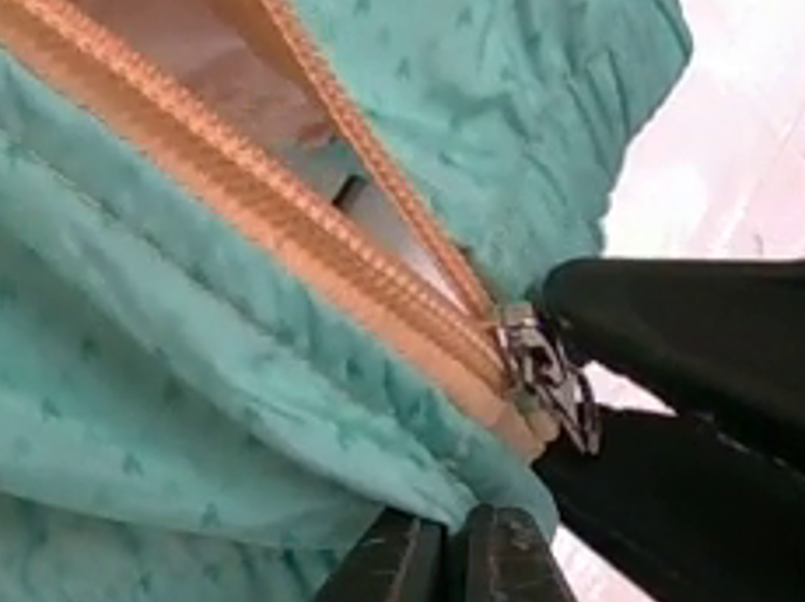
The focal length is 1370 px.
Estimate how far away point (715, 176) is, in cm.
32.2
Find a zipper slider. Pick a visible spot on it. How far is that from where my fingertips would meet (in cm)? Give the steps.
Where the fingertips would meet: pixel (452, 530), depth ≈ 14.9 cm
Zipper slider: pixel (547, 376), depth ≈ 15.3 cm
Forward = object depth - fingertip depth = 15.3 - 14.9 = 0.4 cm
Right of the fingertips ≈ 1.0 cm
Down from the fingertips ≈ -1.7 cm
Distance = sqrt(forward^2 + right^2 + down^2) = sqrt(0.4^2 + 1.0^2 + (-1.7)^2) = 2.0 cm
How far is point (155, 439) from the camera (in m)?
0.142
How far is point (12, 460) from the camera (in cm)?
14.0
